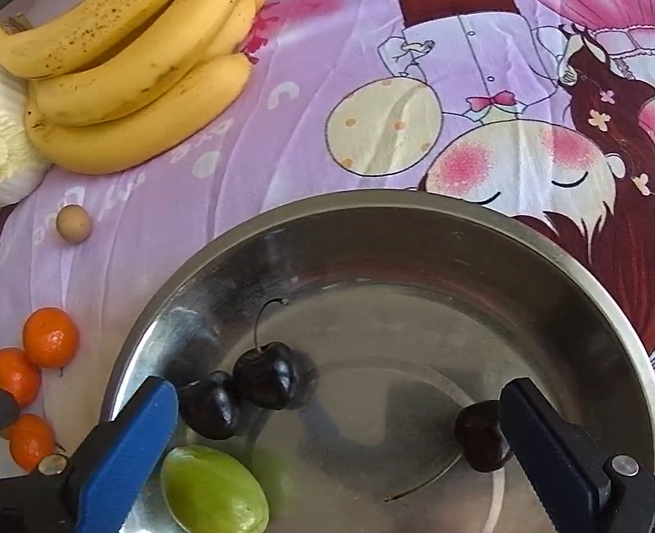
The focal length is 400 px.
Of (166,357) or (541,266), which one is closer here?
(541,266)

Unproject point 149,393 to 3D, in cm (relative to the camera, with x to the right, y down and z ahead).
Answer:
(-4.8, 3.4, 9.7)

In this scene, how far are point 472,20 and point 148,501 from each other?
1.050 feet

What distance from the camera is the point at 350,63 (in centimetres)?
21.5

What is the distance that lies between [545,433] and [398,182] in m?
0.13

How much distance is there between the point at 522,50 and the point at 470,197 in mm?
108

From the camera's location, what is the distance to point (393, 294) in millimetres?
168

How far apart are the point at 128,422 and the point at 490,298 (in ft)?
0.44

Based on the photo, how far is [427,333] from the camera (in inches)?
6.34

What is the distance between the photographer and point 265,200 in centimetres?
19.3

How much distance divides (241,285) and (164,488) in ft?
0.32

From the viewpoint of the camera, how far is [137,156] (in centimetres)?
22.9

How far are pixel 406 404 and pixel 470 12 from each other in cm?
23.2

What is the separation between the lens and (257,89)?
0.23 metres

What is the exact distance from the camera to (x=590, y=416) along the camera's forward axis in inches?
4.90

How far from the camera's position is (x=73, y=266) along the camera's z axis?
8.85 inches

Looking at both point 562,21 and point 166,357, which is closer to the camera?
point 166,357

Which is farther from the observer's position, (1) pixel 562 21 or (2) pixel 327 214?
(1) pixel 562 21

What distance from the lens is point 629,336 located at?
4.35 inches

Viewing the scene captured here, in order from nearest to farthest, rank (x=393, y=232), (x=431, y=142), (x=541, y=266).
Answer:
1. (x=541, y=266)
2. (x=393, y=232)
3. (x=431, y=142)

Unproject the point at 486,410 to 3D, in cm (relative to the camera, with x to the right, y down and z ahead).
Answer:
(5.8, 5.3, 13.3)

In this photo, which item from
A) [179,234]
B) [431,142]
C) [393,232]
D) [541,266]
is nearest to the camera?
[541,266]

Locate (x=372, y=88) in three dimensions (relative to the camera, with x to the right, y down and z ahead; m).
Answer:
(0.024, -0.097, 0.203)
